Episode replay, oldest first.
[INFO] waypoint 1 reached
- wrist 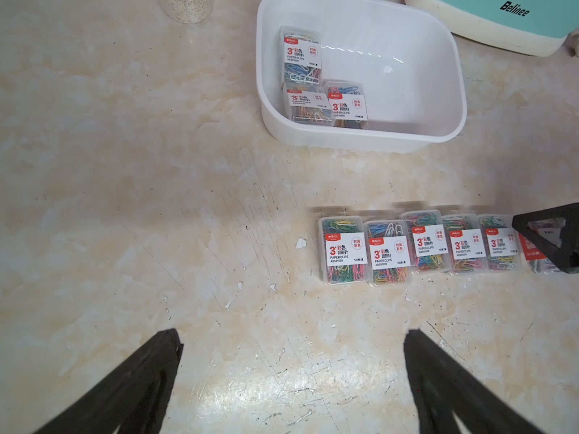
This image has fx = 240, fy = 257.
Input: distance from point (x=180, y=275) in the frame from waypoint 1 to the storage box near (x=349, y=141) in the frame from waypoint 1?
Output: Measured in 3D, the distance from point (x=180, y=275) in the frame from waypoint 1 to the storage box near (x=349, y=141) in the frame from waypoint 1 is 22.6 cm.
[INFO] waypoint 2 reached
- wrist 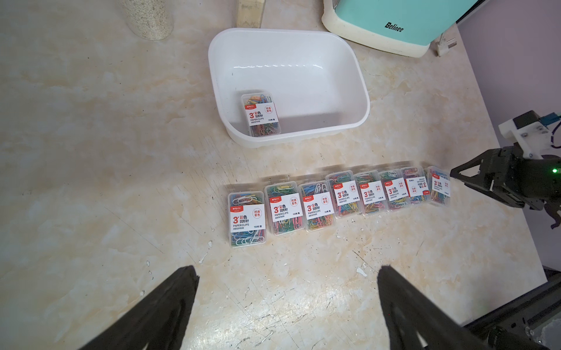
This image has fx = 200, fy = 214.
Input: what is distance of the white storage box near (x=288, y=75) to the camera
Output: The camera sees the white storage box near (x=288, y=75) at a depth of 36.2 cm.
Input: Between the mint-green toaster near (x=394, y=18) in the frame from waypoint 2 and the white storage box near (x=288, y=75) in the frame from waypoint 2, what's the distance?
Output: distance from the mint-green toaster near (x=394, y=18) in the frame from waypoint 2 to the white storage box near (x=288, y=75) in the frame from waypoint 2 is roughly 24.3 cm
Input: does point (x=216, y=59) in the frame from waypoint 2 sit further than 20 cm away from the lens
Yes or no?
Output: yes
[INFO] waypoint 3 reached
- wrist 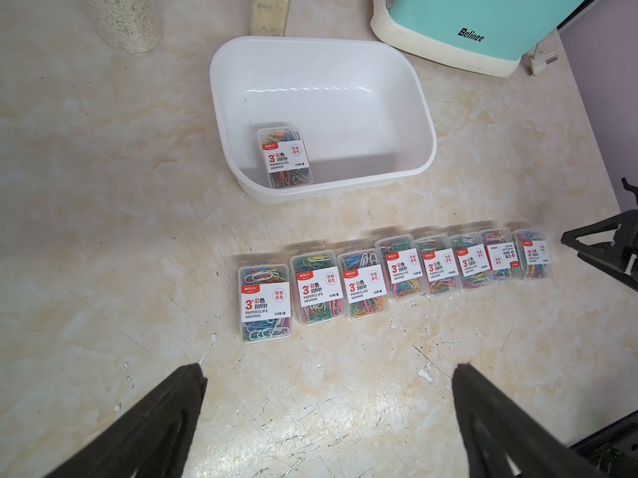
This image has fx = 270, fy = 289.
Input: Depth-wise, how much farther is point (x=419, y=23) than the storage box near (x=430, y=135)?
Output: In this image, point (x=419, y=23) is behind the storage box near (x=430, y=135) by roughly 6.0 cm.
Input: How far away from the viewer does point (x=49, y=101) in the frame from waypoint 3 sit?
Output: The distance from the camera to point (x=49, y=101) in the frame from waypoint 3 is 26.4 cm.
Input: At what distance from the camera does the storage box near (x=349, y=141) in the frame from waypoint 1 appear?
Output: The range from the camera to the storage box near (x=349, y=141) in the frame from waypoint 1 is 27.0 cm.
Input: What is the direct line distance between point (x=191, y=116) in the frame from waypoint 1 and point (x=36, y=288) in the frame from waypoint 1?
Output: The estimated distance from point (x=36, y=288) in the frame from waypoint 1 to point (x=191, y=116) in the frame from waypoint 1 is 21.9 cm.
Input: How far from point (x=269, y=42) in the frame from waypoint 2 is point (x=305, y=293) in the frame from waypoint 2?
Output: Between point (x=305, y=293) in the frame from waypoint 2 and point (x=269, y=42) in the frame from waypoint 2, the distance is 36.9 cm.
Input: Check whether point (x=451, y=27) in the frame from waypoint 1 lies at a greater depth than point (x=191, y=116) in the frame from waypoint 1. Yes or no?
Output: yes
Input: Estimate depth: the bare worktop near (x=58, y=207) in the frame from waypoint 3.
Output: The estimated depth of the bare worktop near (x=58, y=207) in the frame from waypoint 3 from the camera is 25.1 cm.
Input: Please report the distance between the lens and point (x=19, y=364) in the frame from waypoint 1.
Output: The depth at point (x=19, y=364) in the frame from waypoint 1 is 21.5 cm.
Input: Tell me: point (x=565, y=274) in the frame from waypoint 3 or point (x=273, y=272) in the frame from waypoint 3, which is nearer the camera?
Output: When point (x=565, y=274) in the frame from waypoint 3 and point (x=273, y=272) in the frame from waypoint 3 are compared by distance to the camera, the closer is point (x=273, y=272) in the frame from waypoint 3.
